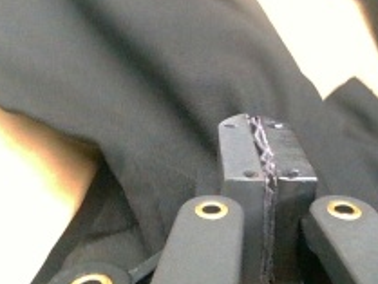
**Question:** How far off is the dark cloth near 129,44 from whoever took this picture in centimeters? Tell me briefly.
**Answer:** Looks like 19.1 cm.

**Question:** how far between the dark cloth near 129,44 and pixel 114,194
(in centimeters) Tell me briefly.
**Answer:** Looks like 7.4 cm.

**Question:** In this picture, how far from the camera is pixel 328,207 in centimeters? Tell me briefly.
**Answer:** 7.7 cm from the camera.

